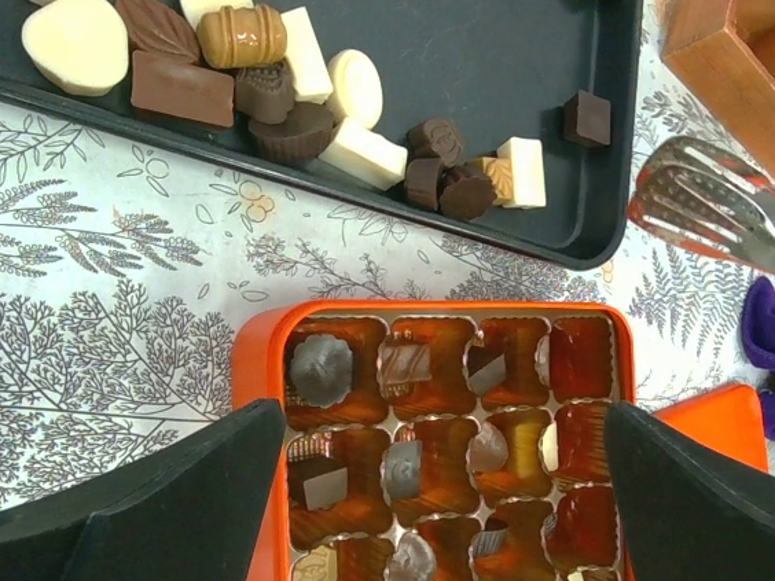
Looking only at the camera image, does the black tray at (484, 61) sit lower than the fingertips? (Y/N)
N.
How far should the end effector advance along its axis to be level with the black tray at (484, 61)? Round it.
24 centimeters.
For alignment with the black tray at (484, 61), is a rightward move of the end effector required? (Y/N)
Y.
